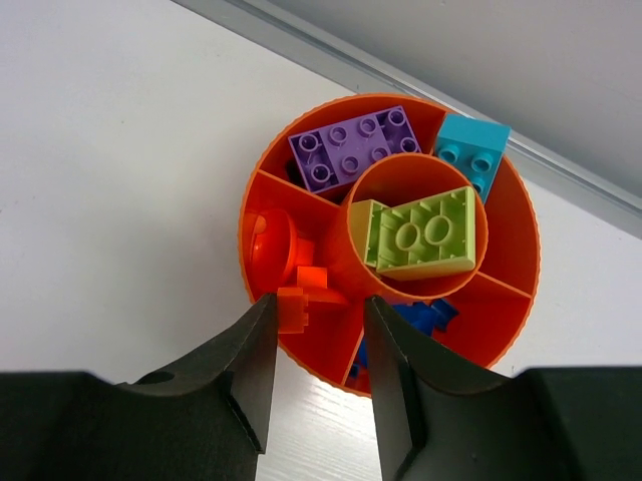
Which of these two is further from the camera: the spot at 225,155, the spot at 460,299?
spot at 225,155

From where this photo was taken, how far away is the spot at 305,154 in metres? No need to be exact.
0.19

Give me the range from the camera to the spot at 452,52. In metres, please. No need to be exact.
0.31

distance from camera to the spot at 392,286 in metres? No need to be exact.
0.20

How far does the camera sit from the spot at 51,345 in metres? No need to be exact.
0.24

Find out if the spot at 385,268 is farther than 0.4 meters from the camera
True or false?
false

